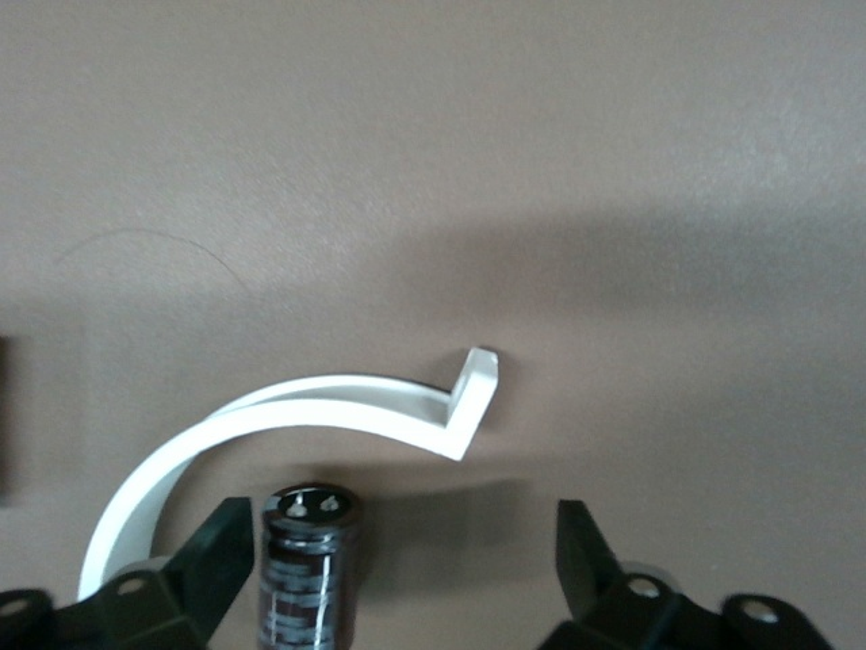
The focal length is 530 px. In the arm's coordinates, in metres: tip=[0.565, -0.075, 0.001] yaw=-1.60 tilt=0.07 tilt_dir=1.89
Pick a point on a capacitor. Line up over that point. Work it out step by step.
Capacitor: pixel (307, 601)
Spot straight below the gripper: (406, 519)
Error right in the image ≈ -0.024 m
Error up in the image ≈ -0.008 m
Image right, in the arm's axes = (cos(yaw), sin(yaw)) = (cos(-1.60), sin(-1.60)) = (-0.029, -1.000)
Image up, in the arm's axes = (-sin(yaw), cos(yaw)) = (1.000, -0.029)
Move = error right × image right + error up × image up = -0.024 × (-0.029, -1.000) + (-0.008) × (1.000, -0.029) = (-0.007, 0.024) m
Target = tip + move = (0.565, -0.075) + (-0.007, 0.024) = (0.558, -0.051) m
Distance to move = √((-0.007)² + 0.024²) = 0.025 m
Lined up to begin with (within 0.02 m)? 0.025 ≥ 0.02, so no
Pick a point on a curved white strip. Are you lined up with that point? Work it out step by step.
Curved white strip: pixel (428, 419)
Spot straight below the gripper: (406, 519)
Error right in the image ≈ 0.010 m
Error up in the image ≈ 0.040 m
Image right, in the arm's axes = (cos(yaw), sin(yaw)) = (cos(-1.60), sin(-1.60)) = (-0.029, -1.000)
Image up, in the arm's axes = (-sin(yaw), cos(yaw)) = (1.000, -0.029)
Move = error right × image right + error up × image up = 0.010 × (-0.029, -1.000) + 0.040 × (1.000, -0.029) = (0.040, -0.011) m
Target = tip + move = (0.565, -0.075) + (0.040, -0.011) = (0.605, -0.086) m
Distance to move = √(0.040² + (-0.011)²) = 0.041 m
Lined up (within 0.02 m)? 0.041 ≥ 0.02, so no
